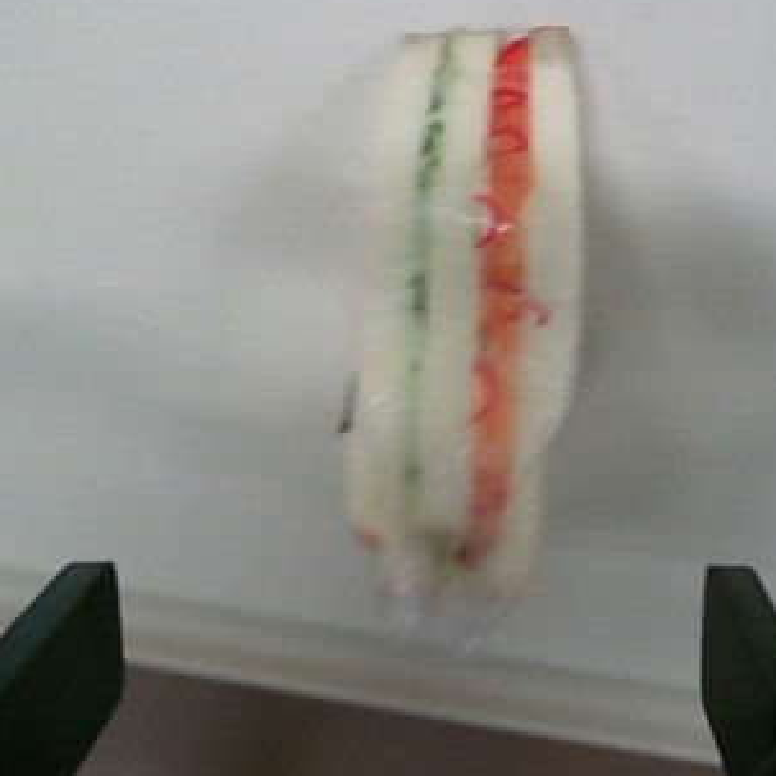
**Choose which is wider in reality, the tray located at (52, 144) or the sandwich.**
The tray

**camera frame: the location of the sandwich located at (464, 313) relative to the tray located at (52, 144), as left/right, up/down, forward/back distances?**
Right: 121 mm / down: 45 mm / back: 65 mm

